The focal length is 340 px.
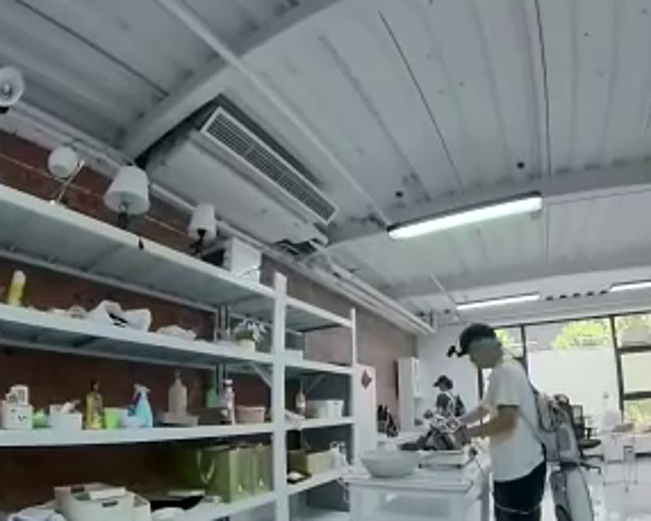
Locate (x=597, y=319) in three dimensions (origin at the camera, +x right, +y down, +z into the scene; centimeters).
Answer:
(439.2, 71.1, 458.1)

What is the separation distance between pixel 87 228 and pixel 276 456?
1523 mm

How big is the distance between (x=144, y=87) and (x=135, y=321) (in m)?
1.383

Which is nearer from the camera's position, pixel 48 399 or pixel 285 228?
pixel 48 399

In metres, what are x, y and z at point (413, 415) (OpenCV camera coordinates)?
(1.324, 2.310, 4.722)

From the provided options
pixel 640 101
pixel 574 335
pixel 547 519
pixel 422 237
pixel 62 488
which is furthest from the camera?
pixel 574 335

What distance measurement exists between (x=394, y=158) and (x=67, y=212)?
2.056 m

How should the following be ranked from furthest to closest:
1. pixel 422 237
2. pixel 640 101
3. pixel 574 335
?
pixel 574 335 > pixel 422 237 > pixel 640 101

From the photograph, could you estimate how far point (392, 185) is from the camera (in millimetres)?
2870

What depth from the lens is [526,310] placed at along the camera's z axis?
519.3 centimetres

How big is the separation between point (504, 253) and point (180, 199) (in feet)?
11.166

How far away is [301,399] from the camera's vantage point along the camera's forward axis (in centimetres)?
233.6

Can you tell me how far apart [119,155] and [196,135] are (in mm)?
534

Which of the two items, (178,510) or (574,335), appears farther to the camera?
(574,335)

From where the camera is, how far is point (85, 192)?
6.401ft

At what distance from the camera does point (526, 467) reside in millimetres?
1294

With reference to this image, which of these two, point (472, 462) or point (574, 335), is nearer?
point (472, 462)

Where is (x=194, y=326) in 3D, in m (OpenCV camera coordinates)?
(-0.913, 0.424, 2.323)

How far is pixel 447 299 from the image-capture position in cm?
480.0

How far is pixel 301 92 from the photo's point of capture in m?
2.074

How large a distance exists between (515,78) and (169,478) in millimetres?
3091

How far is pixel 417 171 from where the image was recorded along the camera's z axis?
8.782 ft

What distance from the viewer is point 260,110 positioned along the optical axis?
7.207 ft
